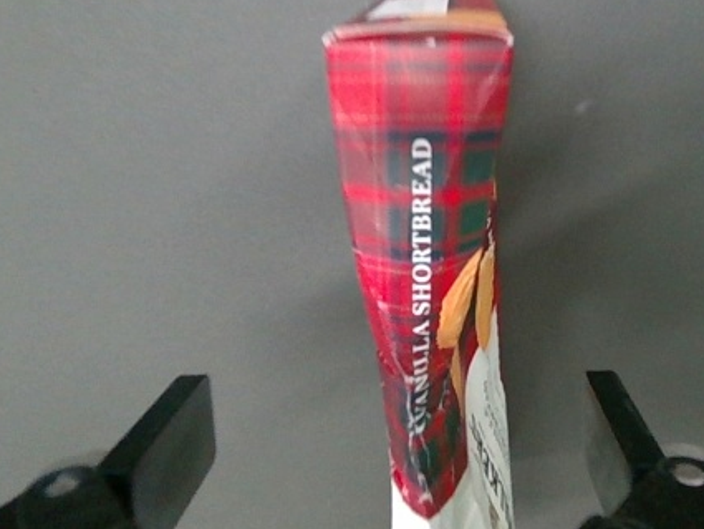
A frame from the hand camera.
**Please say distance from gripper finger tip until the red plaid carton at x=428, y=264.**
It measures 32 mm.

